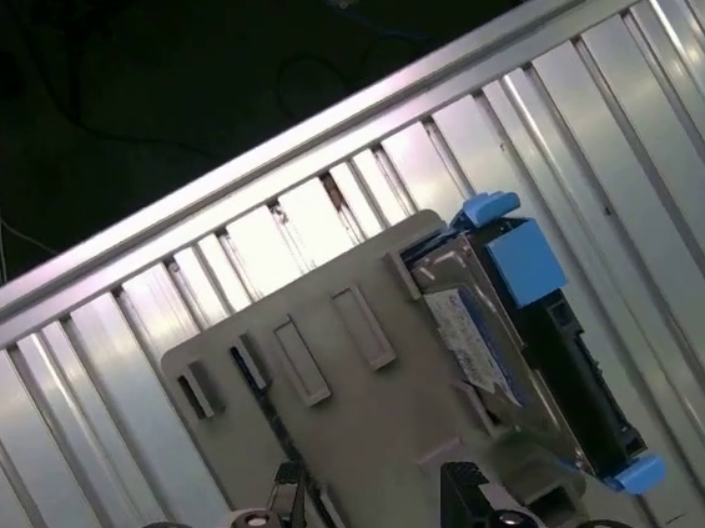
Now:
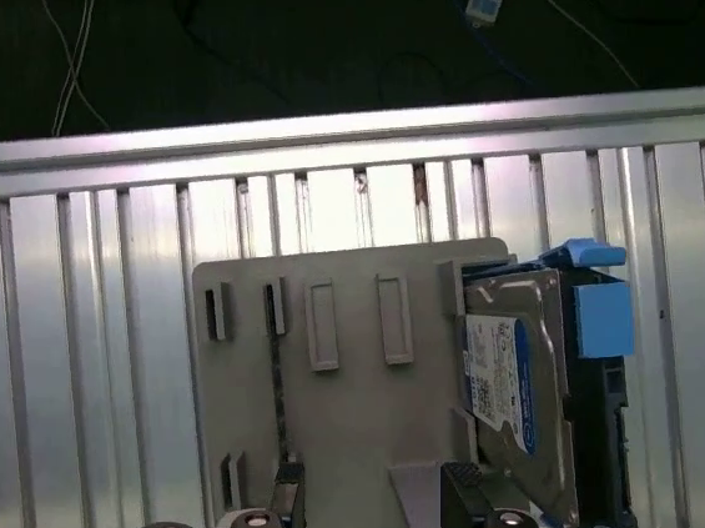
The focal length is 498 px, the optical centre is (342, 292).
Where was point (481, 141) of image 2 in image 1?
[372, 127]
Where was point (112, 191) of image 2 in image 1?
[55, 323]
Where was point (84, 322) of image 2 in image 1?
[82, 454]
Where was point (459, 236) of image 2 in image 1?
[390, 222]
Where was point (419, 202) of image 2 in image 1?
[340, 207]
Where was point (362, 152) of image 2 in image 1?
[269, 185]
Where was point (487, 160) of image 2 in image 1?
[385, 142]
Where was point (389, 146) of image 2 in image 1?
[292, 168]
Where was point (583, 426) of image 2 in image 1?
[550, 368]
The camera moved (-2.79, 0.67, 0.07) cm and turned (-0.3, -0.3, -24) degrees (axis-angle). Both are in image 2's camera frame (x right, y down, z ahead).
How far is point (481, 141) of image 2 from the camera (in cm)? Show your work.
Match in image 1: (372, 127)
Lens distortion: small
Without the rotation = (372, 127) rotated by (0.3, 0.3, 24) degrees = (440, 151)
Parallax in x = 440 − 481 = -41 px
Pixels from centre = 440 − 342 = 98 px
Depth = (focal length × move right − pixels from centre × move ahead) ÷ parallax = (498 × (-2.79) − 98 × 0.07) ÷ (-41) = (-1389.42 − 6.86) ÷ (-41) = -1396.28 ÷ (-41) = 34.1 cm
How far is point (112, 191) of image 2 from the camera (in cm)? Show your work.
Match in image 1: (55, 323)
Lens distortion: small
Without the rotation = (55, 323) rotated by (0.3, 0.3, 24) degrees = (71, 202)
Parallax in x = 71 − 112 = -41 px
Pixels from centre = 71 − 342 = -271 px
Depth = (focal length × move right − pixels from centre × move ahead) ÷ parallax = (498 × (-2.79) − (-271) × 0.07) ÷ (-41) = (-1389.42 − (-18.97)) ÷ (-41) = -1370.45 ÷ (-41) = 33.4 cm
